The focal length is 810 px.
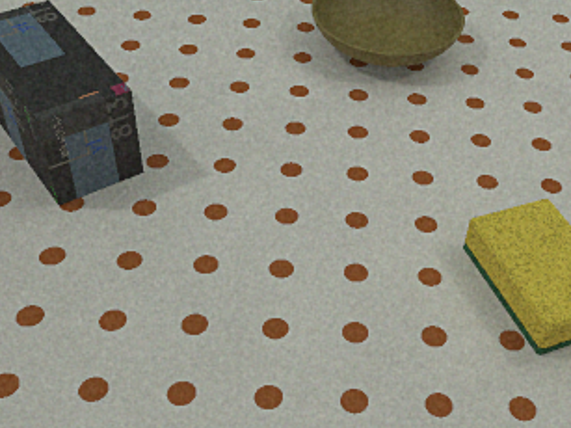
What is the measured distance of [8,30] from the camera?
59.0cm

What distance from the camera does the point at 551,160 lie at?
61.4cm

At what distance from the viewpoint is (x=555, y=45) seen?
2.399ft

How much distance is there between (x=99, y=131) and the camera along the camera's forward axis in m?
0.551

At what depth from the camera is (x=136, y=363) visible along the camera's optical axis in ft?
1.572

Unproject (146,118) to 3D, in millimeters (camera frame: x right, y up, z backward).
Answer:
(-107, 74, -642)

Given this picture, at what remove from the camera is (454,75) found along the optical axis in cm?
69.3

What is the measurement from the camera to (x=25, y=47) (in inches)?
22.68

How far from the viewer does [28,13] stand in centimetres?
60.6

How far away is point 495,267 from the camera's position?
19.95 inches

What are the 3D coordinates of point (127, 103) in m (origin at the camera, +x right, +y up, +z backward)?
(-0.103, 0.073, -0.550)
